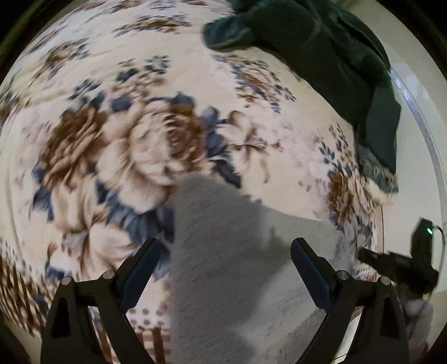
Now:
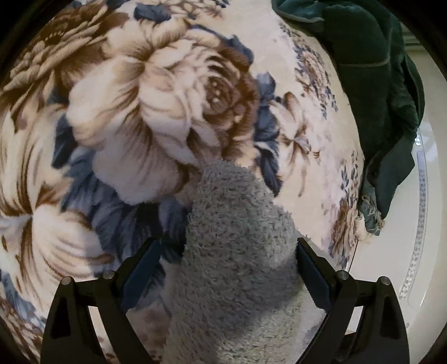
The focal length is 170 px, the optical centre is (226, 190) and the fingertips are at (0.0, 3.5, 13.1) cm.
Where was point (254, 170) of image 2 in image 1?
[214, 175]
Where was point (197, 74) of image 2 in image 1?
[159, 133]
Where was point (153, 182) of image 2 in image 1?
[151, 199]
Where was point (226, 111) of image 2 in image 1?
[183, 147]
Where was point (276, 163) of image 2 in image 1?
[231, 165]
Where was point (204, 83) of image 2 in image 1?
[165, 137]
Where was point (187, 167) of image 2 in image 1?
[168, 186]
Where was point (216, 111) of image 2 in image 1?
[177, 150]
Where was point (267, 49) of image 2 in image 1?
[206, 86]
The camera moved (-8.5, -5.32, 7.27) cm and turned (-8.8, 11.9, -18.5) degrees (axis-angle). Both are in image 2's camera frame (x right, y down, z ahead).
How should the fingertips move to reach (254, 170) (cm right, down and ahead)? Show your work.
Match in image 1: (214, 175)
Lens distortion: small
Corrected for the turn = (214, 175) rotated by (8.8, -11.9, 18.5) degrees = (187, 138)
Shift in x = 187 - 254 = -67 px
Pixels from centre = 187 - 226 = -39 px
Depth = (focal length · move right - pixels from centre · move ahead) / shift = (170 · (-8.5) - (-39) · 7.27) / (-67) = (-1445 - (-283.53)) / (-67) = -1161.47 / (-67) = 17.3 cm
Right of the camera ≈ 3.0 cm
Down from the camera ≈ -2.1 cm
From the fingertips = (right, down, depth) - fingertips = (3.0, -2.1, 17.3) - (0.0, 3.5, 13.1) = (3.0, -5.6, 4.2) cm
Between the fingers? no
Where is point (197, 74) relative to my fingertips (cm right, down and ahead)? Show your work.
Match in image 1: (159, 133)
Lens distortion: large, but it has little effect on this depth
Corrected for the turn = (159, 133) rotated by (8.8, -11.9, 18.5) degrees = (138, 66)
Shift in x = 138 - 197 = -59 px
Pixels from centre = 138 - 226 = -88 px
Depth = (focal length · move right - pixels from centre · move ahead) / shift = (170 · (-8.5) - (-88) · 7.27) / (-59) = (-1445 - (-639.76)) / (-59) = -805.24 / (-59) = 13.6 cm
Right of the camera ≈ -2.8 cm
Down from the camera ≈ -11.3 cm
From the fingertips = (right, down, depth) - fingertips = (-2.8, -11.3, 13.6) - (0.0, 3.5, 13.1) = (-2.8, -14.8, 0.5) cm
Between the fingers? no
